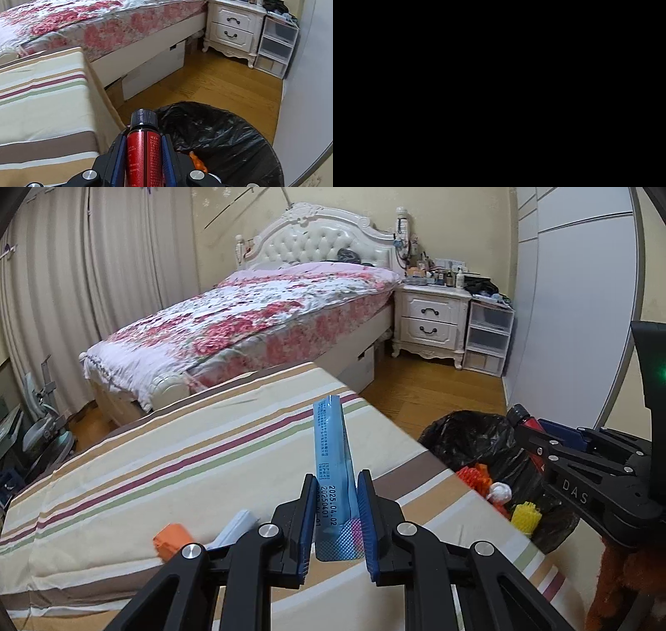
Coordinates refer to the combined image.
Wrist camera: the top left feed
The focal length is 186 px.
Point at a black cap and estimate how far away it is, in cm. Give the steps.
Pixel: (143, 118)
Opposite edges: (130, 119), (157, 119)
Span in the image = 157 - 130 = 27 px
Physical span ≈ 1.8 cm
Distance from the camera = focal length · physical span / span in the image = 186 · 1.8 / 27 = 12.4 cm
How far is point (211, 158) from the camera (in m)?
0.31
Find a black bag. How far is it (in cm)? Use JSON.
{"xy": [228, 137], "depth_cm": 30.5}
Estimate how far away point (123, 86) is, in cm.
114.0
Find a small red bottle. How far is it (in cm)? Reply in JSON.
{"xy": [143, 171], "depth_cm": 9.4}
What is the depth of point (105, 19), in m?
0.77
